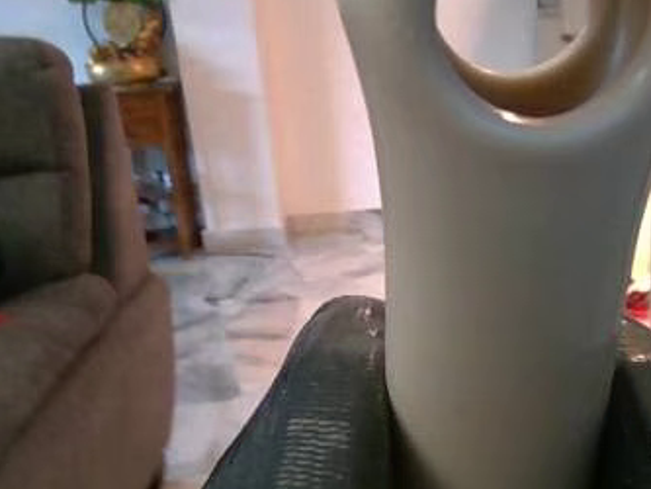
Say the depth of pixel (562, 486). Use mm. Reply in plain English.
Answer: 70 millimetres.
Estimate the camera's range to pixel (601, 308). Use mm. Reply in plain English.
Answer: It's about 64 millimetres away.
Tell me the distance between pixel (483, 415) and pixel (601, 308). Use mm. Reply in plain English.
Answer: approx 13 millimetres
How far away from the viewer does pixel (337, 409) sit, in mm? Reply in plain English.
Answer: Approximately 66 millimetres.
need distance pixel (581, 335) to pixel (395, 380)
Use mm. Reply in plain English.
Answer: I'd say 17 millimetres.
